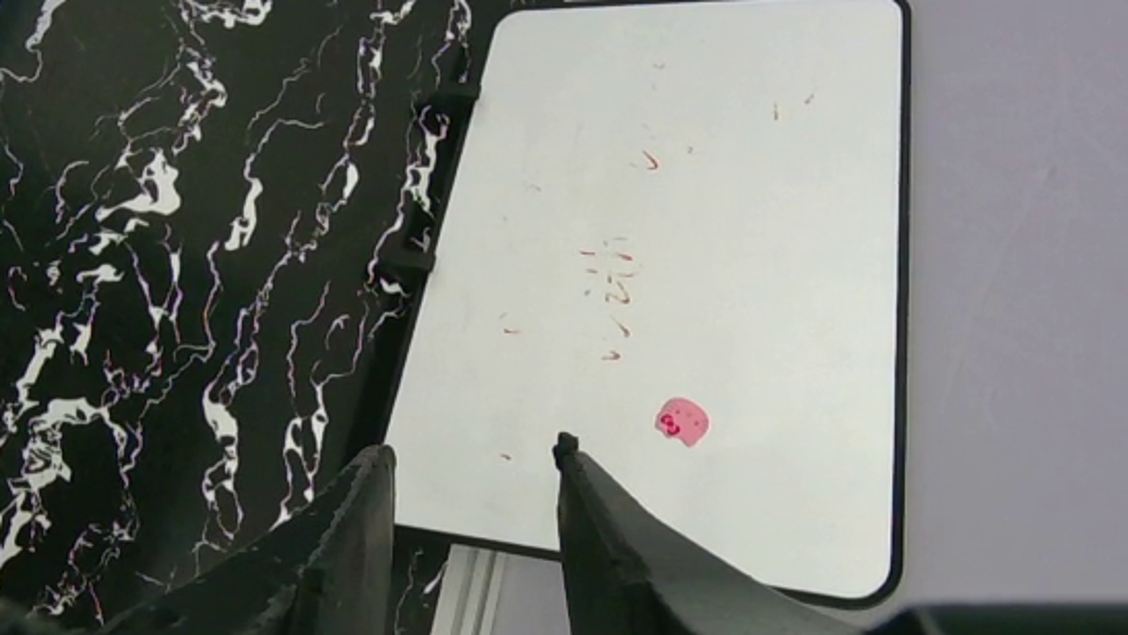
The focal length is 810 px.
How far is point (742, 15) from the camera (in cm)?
57.2
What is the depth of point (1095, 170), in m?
0.413
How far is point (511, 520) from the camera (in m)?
0.466
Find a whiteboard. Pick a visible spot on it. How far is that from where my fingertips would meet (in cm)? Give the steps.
Where the fingertips would meet: pixel (471, 464), depth ≈ 14.9 cm
Whiteboard: pixel (672, 226), depth ≈ 51.7 cm
Ahead = object depth - fingertip depth = 51.7 - 14.9 = 36.8 cm
Right of the fingertips ≈ 12.4 cm
Down from the fingertips ≈ -10.4 cm
Distance = √(ahead² + right² + down²) = √(36.8² + 12.4² + (-10.4)²) = 40.2 cm
